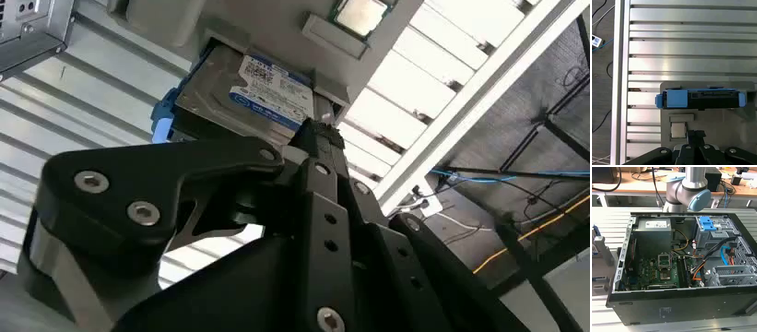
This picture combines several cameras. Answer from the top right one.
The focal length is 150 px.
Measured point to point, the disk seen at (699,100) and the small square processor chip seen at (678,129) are 16.2 cm apart.
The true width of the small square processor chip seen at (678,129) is 3.6 cm.
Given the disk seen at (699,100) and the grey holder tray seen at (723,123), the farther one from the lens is the grey holder tray.
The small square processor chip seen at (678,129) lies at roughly 32.6 cm from the camera.
